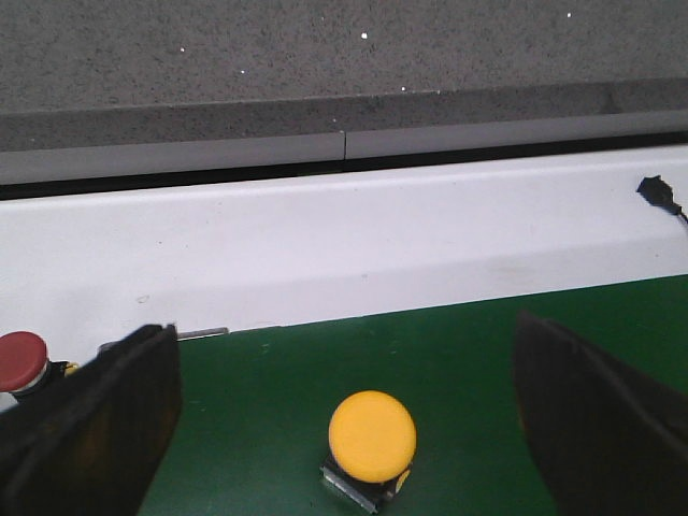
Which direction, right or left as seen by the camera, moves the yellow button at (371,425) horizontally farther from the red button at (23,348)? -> right
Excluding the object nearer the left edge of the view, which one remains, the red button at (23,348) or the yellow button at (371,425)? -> the yellow button
